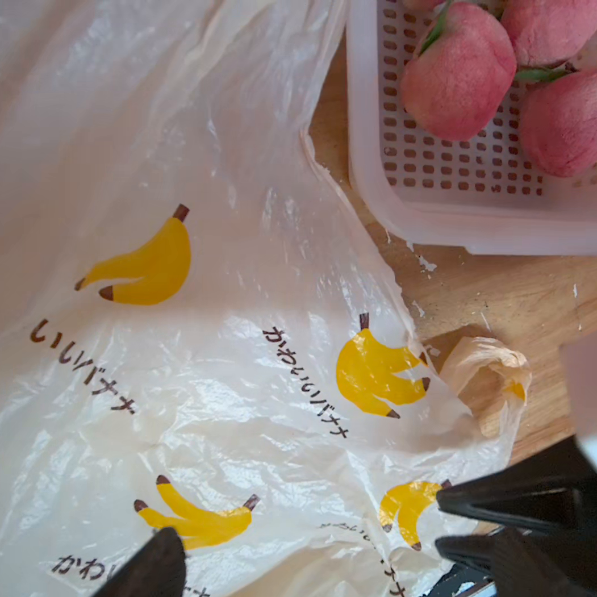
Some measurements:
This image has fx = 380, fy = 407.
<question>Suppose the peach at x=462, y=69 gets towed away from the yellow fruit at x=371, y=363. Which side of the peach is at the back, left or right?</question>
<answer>Left.</answer>
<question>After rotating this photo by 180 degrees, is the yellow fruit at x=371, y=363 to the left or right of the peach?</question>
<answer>Right.</answer>
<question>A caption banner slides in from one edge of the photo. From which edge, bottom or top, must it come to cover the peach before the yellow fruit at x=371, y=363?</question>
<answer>Top.</answer>
